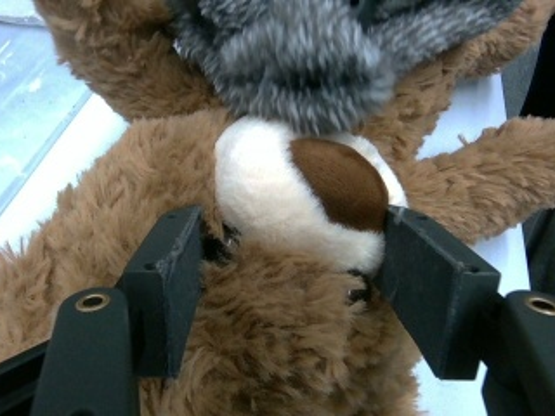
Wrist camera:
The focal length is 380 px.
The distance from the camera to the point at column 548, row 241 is 12.4 in.
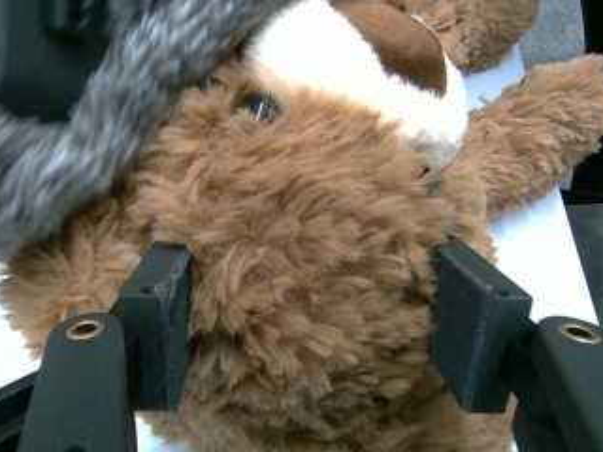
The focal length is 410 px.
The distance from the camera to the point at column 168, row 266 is 2.8 in.
